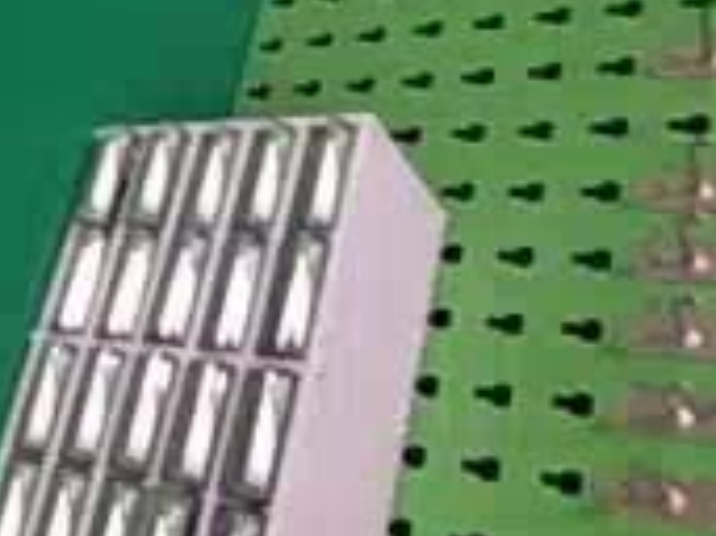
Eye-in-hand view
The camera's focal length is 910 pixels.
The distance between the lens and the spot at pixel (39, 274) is 61.3 cm.
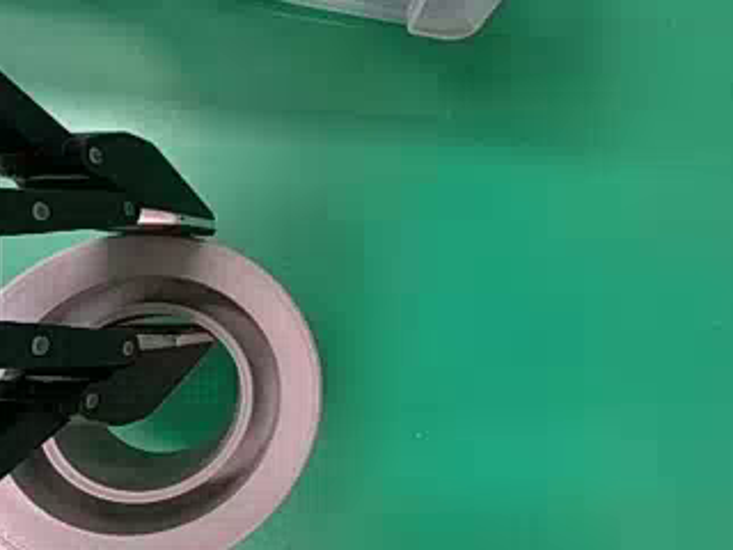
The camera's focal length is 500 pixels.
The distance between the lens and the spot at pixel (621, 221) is 28.8 cm.
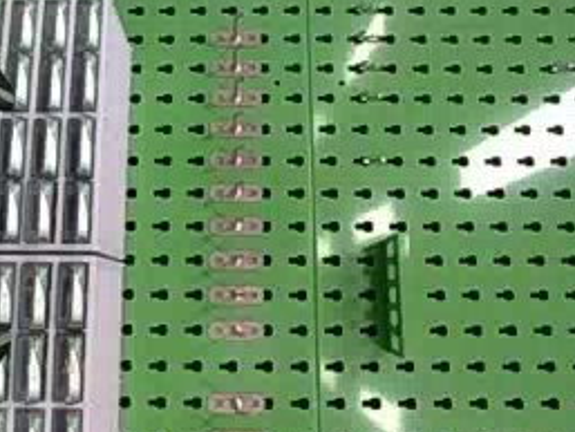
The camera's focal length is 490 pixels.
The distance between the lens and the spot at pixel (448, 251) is 74.4 cm.
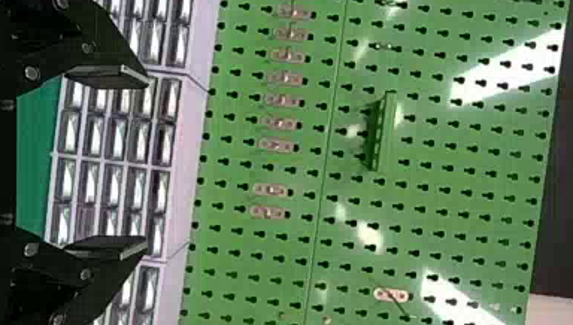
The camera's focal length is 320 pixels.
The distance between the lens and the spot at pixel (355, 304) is 72.0 cm.
